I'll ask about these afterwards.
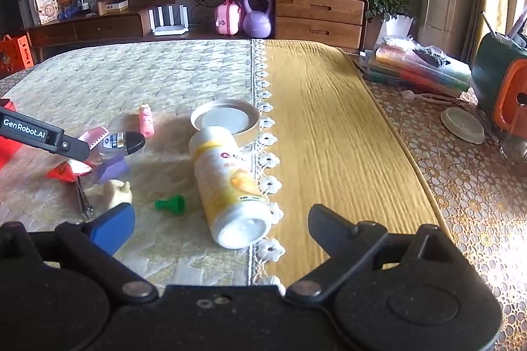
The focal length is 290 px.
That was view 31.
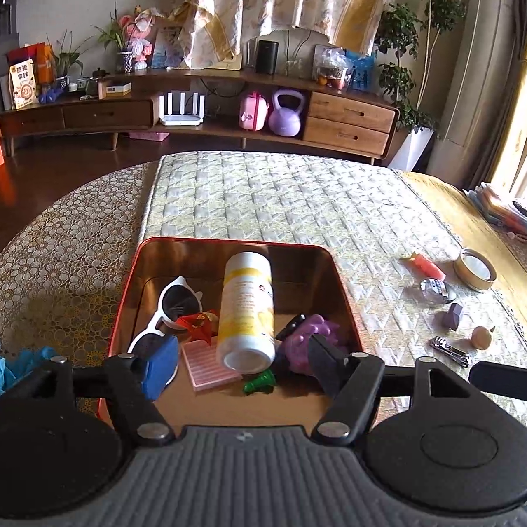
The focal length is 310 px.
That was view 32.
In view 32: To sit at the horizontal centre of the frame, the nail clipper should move left.
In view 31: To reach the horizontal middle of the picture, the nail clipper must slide right.
